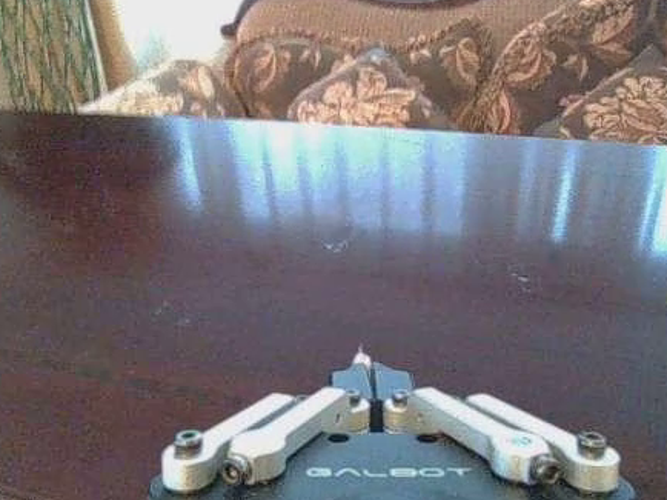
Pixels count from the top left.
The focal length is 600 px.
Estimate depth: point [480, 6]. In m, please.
About 1.616 m from the camera.
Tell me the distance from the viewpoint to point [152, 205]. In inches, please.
That's 19.5 in.
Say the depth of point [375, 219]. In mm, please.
It's about 457 mm away.
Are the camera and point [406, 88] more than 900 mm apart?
Yep.
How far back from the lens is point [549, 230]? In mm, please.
It's roughly 433 mm from the lens.
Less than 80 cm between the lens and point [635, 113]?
Nope.
